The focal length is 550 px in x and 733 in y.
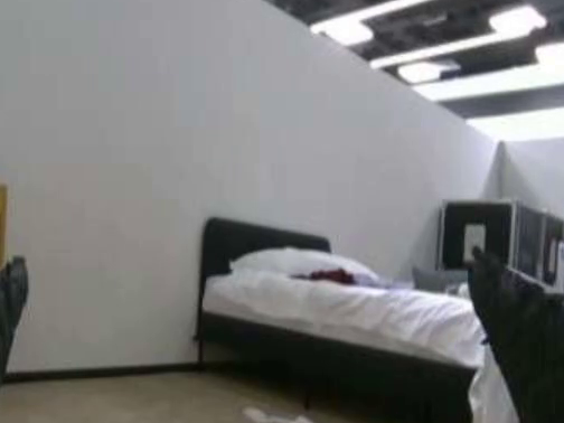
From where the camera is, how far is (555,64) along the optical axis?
8.98 m

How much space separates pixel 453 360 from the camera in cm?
252.9

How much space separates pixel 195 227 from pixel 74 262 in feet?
3.01

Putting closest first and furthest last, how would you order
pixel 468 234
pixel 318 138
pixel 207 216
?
pixel 207 216
pixel 318 138
pixel 468 234

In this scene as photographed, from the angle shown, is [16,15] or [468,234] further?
[468,234]

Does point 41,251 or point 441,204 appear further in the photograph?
point 441,204

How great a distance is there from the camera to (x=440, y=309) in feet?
8.66

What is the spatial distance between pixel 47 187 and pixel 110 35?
2.633 ft

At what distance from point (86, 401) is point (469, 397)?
179.7cm

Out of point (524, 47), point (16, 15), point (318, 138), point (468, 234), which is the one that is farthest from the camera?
point (524, 47)

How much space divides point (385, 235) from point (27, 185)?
11.698 ft

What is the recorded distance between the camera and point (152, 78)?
3.46m

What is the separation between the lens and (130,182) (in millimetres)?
3337

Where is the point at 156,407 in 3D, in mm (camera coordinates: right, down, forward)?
(-645, 754, 2686)

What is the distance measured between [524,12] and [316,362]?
21.522 ft

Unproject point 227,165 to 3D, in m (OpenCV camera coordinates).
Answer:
(-0.398, -0.250, 3.937)

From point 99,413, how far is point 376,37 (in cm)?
766.3

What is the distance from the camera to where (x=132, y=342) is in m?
3.31

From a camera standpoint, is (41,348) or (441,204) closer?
(41,348)

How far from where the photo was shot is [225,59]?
12.896 ft

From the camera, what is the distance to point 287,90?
4415mm

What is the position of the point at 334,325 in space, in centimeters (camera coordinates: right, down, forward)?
(27.3, 46.0, 296.9)

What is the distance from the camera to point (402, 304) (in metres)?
2.77
